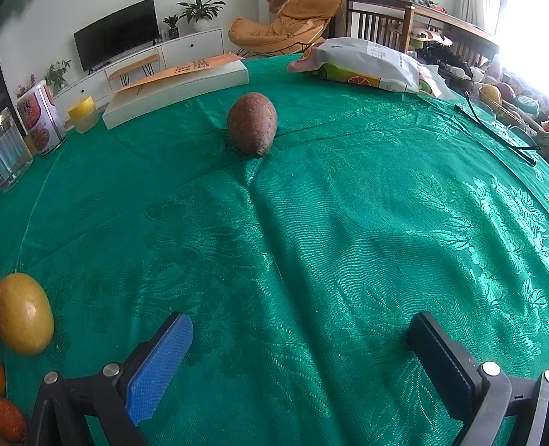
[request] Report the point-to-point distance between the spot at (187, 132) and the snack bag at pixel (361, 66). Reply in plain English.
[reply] Estimated: 0.221 m.
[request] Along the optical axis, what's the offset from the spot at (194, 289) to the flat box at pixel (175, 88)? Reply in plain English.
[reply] 0.159 m farther.
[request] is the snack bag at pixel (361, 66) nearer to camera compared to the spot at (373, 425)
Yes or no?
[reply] No
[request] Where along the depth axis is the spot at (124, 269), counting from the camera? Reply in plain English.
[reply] It's about 0.137 m away.
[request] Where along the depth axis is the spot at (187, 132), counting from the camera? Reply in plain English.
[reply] Around 0.233 m.
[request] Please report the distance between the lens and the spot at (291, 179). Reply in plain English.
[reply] 0.172 m or so.
